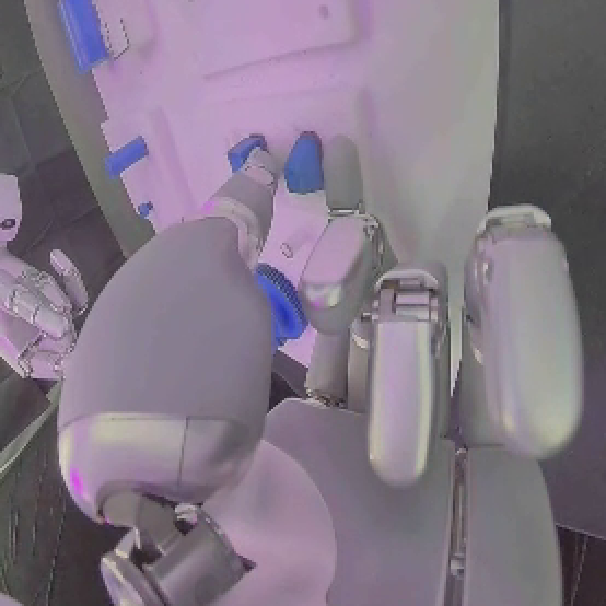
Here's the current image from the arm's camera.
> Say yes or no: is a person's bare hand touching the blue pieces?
No
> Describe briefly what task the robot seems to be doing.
Handling blue parts on a board
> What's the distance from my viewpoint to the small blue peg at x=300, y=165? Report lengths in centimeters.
I'd say 11.9 cm.
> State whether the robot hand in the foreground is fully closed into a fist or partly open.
Partly open
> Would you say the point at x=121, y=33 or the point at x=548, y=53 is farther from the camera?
It's the point at x=121, y=33.
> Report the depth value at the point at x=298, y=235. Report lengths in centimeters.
Approximately 17.9 cm.
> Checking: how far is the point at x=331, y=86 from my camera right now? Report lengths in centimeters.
10.7 cm or so.
